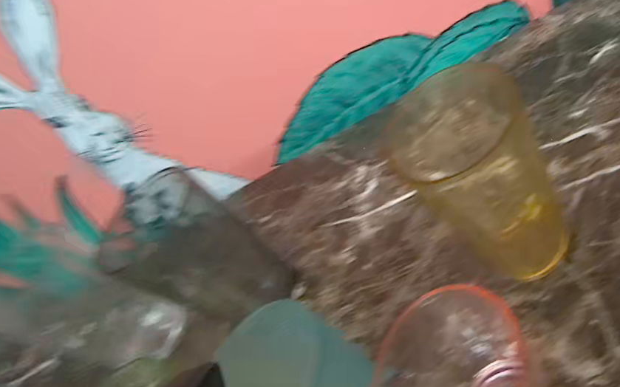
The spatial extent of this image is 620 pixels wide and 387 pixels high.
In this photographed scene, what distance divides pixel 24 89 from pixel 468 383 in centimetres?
49.0

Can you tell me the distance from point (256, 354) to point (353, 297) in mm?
143

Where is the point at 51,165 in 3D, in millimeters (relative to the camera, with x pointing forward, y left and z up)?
(639, 260, 36)

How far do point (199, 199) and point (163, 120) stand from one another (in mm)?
210

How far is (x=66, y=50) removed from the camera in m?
0.543

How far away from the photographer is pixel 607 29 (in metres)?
0.397

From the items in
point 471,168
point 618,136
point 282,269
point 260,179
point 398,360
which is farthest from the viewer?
point 260,179

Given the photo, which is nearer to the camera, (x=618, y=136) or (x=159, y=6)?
(x=618, y=136)

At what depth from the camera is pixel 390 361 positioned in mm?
280

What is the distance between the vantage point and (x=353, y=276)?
0.452 meters

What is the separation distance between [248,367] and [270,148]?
0.337 meters

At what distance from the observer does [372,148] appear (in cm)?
52.4

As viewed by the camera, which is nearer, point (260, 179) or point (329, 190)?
point (329, 190)

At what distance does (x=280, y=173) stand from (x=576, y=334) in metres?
0.374

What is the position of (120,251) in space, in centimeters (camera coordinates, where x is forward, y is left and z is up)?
(42.0, 12.5, -3.4)

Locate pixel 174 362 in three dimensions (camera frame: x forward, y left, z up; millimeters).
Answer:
(544, 112, -139)

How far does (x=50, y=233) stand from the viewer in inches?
27.91

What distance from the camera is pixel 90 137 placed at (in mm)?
613

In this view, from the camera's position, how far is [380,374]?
276 mm

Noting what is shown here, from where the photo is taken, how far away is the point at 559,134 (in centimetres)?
37.9

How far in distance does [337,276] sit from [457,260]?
11.7cm

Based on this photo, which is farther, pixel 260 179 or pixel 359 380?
pixel 260 179

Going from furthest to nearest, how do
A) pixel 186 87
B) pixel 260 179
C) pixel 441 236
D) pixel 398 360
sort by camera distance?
pixel 260 179 → pixel 186 87 → pixel 441 236 → pixel 398 360
